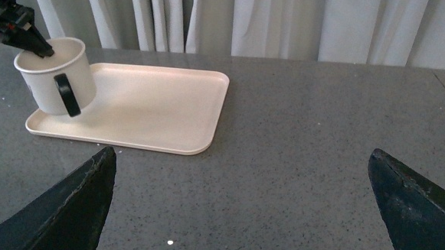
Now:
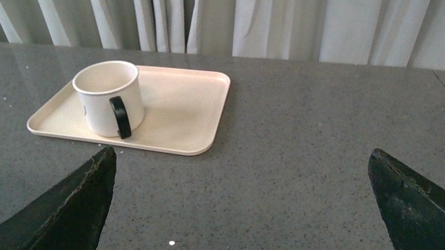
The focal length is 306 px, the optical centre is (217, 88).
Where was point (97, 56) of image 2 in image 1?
[96, 56]
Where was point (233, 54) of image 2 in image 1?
[232, 54]
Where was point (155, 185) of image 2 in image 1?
[153, 184]
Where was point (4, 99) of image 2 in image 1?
[3, 99]
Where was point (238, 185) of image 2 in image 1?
[237, 184]
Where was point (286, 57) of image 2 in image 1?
[285, 57]
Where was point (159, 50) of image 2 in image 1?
[158, 50]
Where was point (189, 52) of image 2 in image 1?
[188, 51]
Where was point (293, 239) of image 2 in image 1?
[292, 238]
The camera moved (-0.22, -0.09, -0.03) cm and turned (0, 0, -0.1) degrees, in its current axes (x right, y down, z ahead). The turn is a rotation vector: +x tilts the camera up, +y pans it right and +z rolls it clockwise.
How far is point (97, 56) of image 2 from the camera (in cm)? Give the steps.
Same point in image 1: (96, 56)
Lens distortion: small
Corrected for the turn = (96, 56) rotated by (0, 0, 0.1) degrees = (96, 56)
Parallax in x = 96 - 97 = -1 px, too small to triangulate
Depth ~ 72.4 cm
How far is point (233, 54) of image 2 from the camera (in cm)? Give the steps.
Same point in image 1: (232, 54)
Lens distortion: small
Corrected for the turn = (232, 54) rotated by (0, 0, 0.1) degrees = (232, 54)
Parallax in x = 232 - 233 = -1 px, too small to triangulate
Depth ~ 69.6 cm
